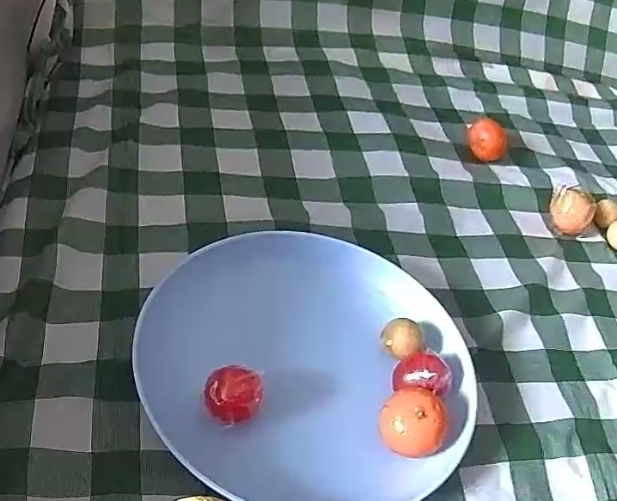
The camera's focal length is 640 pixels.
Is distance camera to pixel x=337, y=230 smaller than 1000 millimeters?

yes

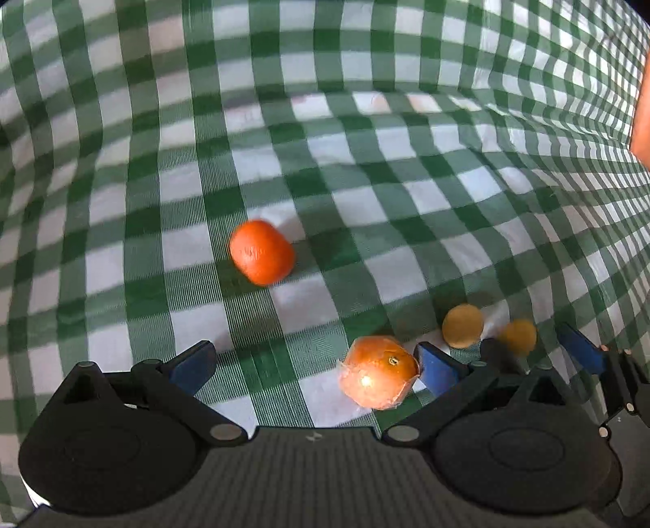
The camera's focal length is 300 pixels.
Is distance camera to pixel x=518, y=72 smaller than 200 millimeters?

no

